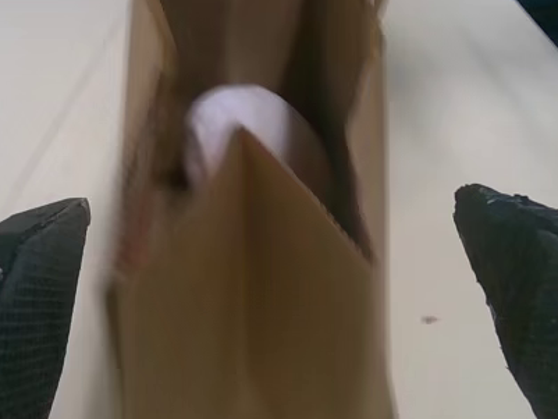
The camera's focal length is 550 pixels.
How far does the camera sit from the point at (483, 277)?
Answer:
Approximately 97 mm.
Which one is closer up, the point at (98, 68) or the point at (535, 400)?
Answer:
The point at (535, 400), I think.
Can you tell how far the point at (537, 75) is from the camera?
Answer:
Looks like 427 mm.
